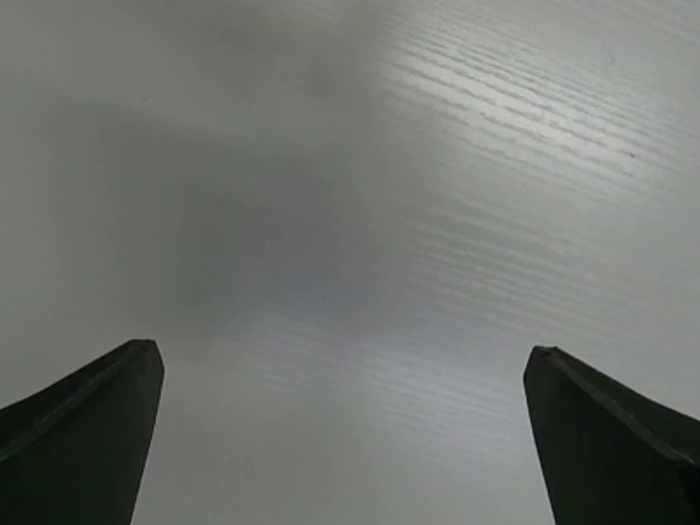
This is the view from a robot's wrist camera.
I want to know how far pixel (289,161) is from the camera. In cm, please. 25.5 centimeters.
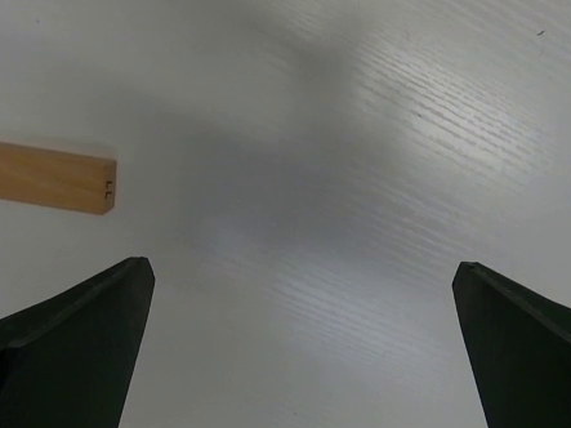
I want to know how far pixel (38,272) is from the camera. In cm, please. 27.0 centimeters.
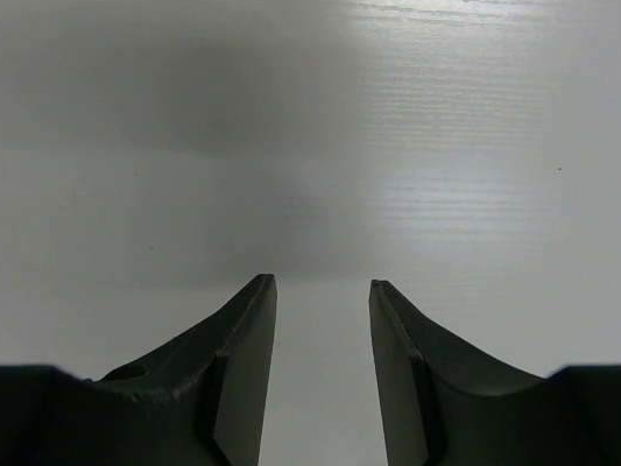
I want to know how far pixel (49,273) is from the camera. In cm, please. 21.5 centimeters.
